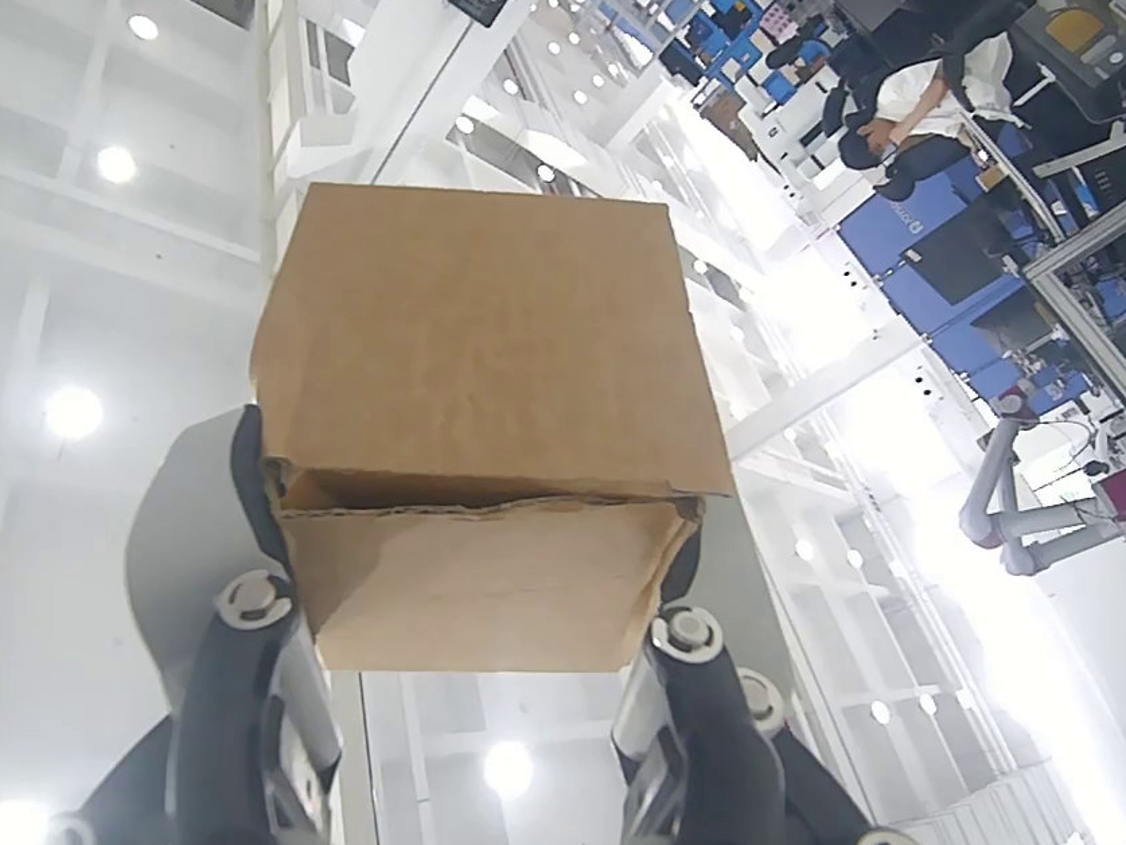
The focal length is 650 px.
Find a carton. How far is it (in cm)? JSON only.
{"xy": [482, 362], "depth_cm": 10.7}
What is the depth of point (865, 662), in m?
7.722
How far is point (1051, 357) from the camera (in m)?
2.872
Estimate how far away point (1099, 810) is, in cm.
629.0
